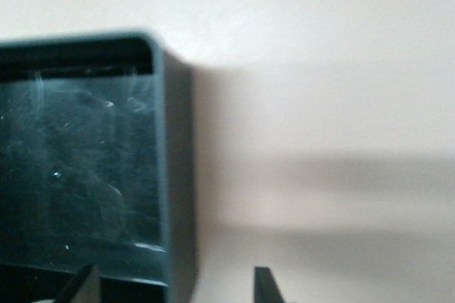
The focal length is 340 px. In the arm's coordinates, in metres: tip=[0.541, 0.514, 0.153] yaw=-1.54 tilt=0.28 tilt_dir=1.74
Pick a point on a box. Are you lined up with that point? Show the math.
Box: pixel (57, 153)
Spot straight below the gripper: (233, 197)
Gap right in the picture ≈ -0.175 m
Gap up in the picture ≈ 0.038 m
Picture right, in the arm's axes = (cos(yaw), sin(yaw)) = (cos(-1.54), sin(-1.54)) = (0.031, -1.000)
Picture up, in the arm's axes = (-sin(yaw), cos(yaw)) = (1.000, 0.031)
Move = gap right × picture right + gap up × picture up = -0.175 × (0.031, -1.000) + 0.038 × (1.000, 0.031) = (0.033, 0.176) m
Target = tip + move = (0.541, 0.514) + (0.033, 0.176) = (0.574, 0.690) m
Length of the move = √(0.033² + 0.176²) = 0.179 m
Lined up (within 0.02 m)? 0.179 ≥ 0.02, so no
